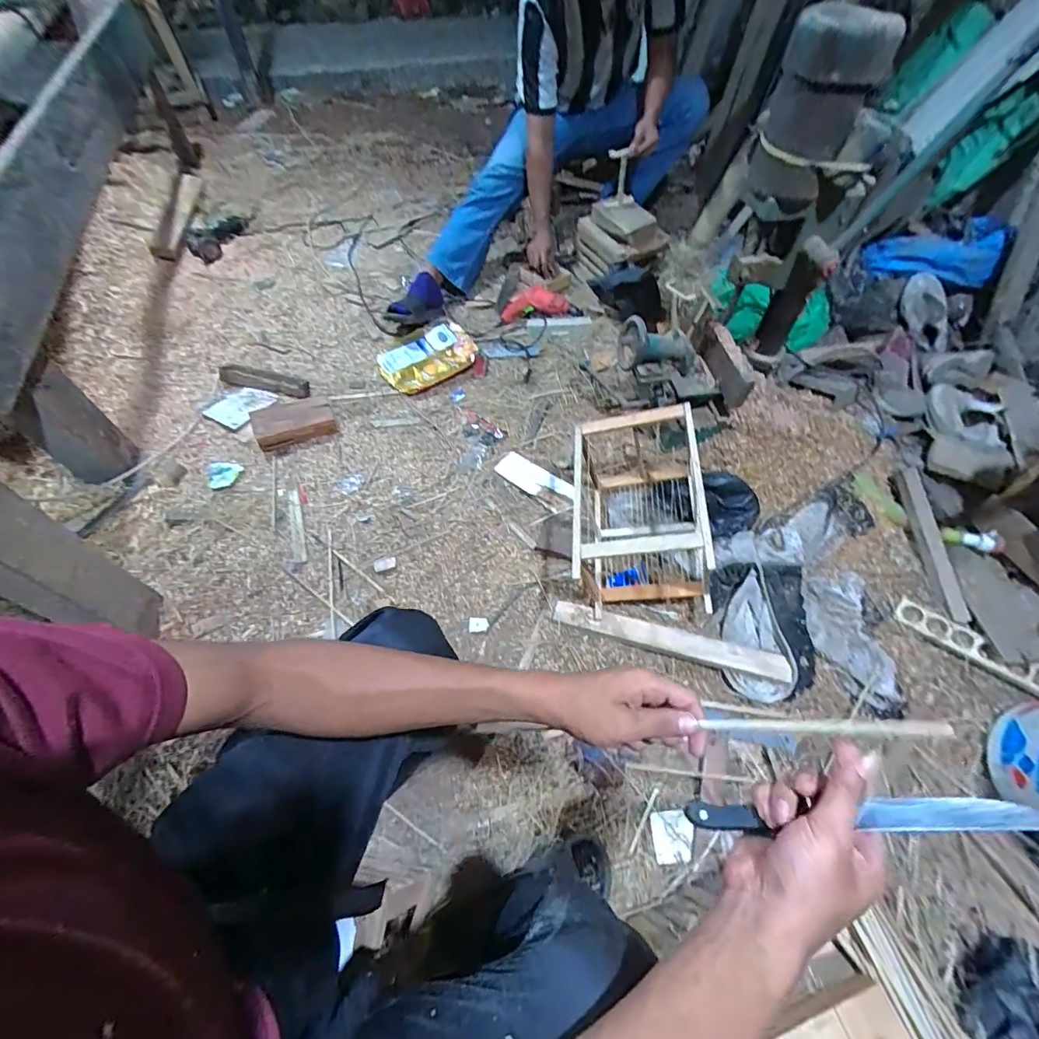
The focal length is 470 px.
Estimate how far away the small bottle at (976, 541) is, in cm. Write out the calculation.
Endpoints: (942, 538), (1004, 544)
Actual size ≈ 14.0 cm
Size in the image = sqrt((1004 - 942)^2 + (544 - 538)^2) = 62 px
Depth = focal length * actual size / size in the image = 470 * 14.0 / 62 = 106.1 cm
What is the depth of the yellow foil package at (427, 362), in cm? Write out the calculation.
Endpoints: (385, 381), (470, 337)
Actual size ≈ 29.2 cm
Size in the image = sqrt((470 - 385)^2 + (381 - 337)^2) = 96 px
Depth = focal length * actual size / size in the image = 470 * 29.2 / 96 = 143.0 cm
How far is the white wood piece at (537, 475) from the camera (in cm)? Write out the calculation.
Endpoints: (500, 460), (570, 500)
Actual size ≈ 20.6 cm
Size in the image = sqrt((570 - 500)^2 + (500 - 460)^2) = 81 px
Depth = focal length * actual size / size in the image = 470 * 20.6 / 81 = 119.5 cm
